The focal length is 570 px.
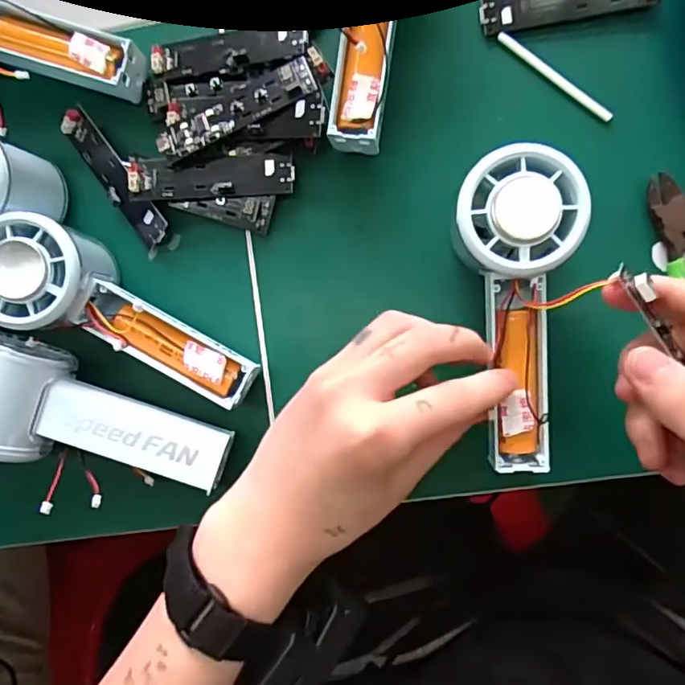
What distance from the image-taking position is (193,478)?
11.69 inches

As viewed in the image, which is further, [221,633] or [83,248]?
[83,248]

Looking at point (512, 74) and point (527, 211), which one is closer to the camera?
point (527, 211)

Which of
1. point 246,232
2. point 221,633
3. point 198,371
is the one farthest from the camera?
point 246,232

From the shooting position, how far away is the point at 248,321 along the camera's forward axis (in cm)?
32.6

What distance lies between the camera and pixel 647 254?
304 mm

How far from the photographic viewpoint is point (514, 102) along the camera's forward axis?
316 millimetres

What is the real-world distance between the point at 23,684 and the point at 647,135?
688 mm

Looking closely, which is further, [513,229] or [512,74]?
[512,74]

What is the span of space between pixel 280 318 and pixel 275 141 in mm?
99

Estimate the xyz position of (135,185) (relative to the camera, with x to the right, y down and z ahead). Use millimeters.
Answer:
(-116, -88, 317)

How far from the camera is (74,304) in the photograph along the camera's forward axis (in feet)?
0.947

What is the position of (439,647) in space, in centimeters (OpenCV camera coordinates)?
(5.8, 18.4, 34.2)

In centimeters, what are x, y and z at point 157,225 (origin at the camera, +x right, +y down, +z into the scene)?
(-10.6, -6.7, 32.5)

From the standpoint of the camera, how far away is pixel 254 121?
309 millimetres

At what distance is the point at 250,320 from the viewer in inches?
12.84

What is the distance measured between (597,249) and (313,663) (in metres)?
0.259

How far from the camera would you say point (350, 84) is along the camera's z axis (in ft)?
0.971

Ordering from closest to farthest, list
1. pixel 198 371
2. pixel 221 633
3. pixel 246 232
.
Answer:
pixel 221 633 → pixel 198 371 → pixel 246 232

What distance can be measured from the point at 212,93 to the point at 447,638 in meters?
0.354

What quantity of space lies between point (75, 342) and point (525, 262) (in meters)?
0.254

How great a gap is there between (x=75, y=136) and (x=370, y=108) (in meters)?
0.179

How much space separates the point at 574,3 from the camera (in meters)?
0.308
